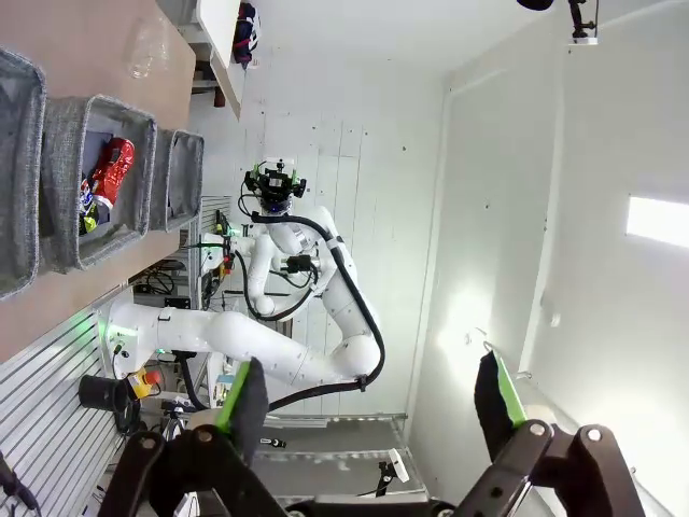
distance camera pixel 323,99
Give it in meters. Approx. 3.662 m.
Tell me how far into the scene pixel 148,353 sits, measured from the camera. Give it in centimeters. Approx. 92.1 cm.
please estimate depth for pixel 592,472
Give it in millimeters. Approx. 78 mm.
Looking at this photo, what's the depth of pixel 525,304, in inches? Approx. 93.8 in.
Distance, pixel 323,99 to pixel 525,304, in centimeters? Approx. 269.8 cm.
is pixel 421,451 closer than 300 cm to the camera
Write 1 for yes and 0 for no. 0
